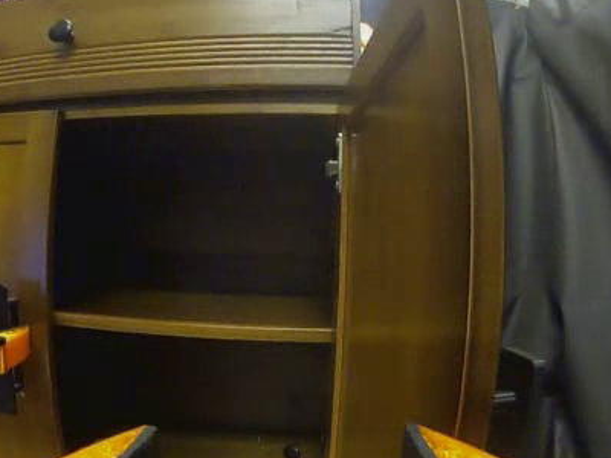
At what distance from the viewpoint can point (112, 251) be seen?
2.462ft

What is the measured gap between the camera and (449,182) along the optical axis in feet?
0.48

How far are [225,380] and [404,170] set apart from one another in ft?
2.28

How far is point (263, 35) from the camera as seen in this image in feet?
1.35

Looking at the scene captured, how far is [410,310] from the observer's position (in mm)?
196

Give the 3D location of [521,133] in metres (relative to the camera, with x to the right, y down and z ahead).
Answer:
(0.550, -0.273, 1.136)

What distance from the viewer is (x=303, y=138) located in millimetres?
516

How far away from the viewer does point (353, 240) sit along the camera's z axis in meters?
0.37

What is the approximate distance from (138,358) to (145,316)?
40.7 cm

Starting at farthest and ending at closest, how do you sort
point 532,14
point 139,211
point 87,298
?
point 532,14, point 139,211, point 87,298

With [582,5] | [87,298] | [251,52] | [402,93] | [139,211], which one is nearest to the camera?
[402,93]

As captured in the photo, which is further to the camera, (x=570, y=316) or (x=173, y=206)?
(x=570, y=316)

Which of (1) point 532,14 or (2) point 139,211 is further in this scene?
(1) point 532,14

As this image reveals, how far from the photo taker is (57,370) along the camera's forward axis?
414 mm

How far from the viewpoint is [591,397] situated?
0.81 m

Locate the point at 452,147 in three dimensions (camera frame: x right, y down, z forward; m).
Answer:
(0.046, -0.028, 0.144)

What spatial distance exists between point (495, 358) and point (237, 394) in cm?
74.8

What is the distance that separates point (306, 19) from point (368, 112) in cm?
18.4

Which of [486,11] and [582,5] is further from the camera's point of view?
[582,5]

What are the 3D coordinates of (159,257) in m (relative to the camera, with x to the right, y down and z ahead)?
(-0.234, 0.052, 0.761)

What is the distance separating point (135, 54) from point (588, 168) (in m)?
0.94

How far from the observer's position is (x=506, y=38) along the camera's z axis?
119.9 centimetres

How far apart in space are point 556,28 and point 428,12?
3.774 feet
